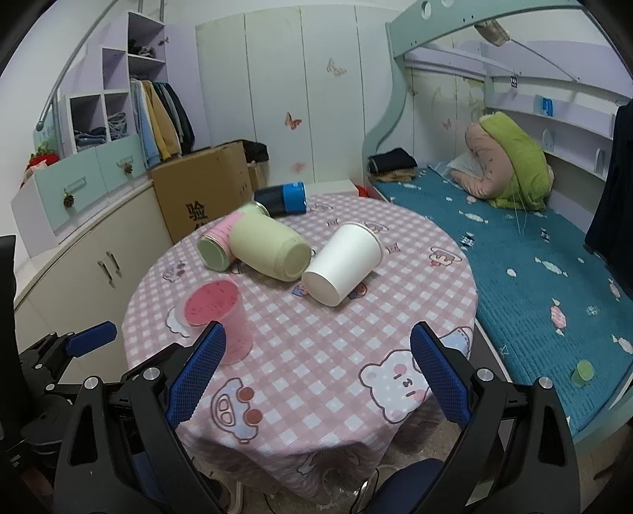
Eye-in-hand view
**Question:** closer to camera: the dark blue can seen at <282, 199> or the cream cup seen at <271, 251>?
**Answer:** Closer: the cream cup

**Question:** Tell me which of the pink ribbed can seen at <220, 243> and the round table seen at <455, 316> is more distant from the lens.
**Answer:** That would be the pink ribbed can.

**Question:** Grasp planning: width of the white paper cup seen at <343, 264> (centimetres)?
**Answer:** Close to 6.0 cm.

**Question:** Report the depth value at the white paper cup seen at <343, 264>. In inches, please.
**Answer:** Around 10.5 in.

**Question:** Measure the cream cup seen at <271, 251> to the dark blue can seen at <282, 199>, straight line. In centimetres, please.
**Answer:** Roughly 22.9 cm.

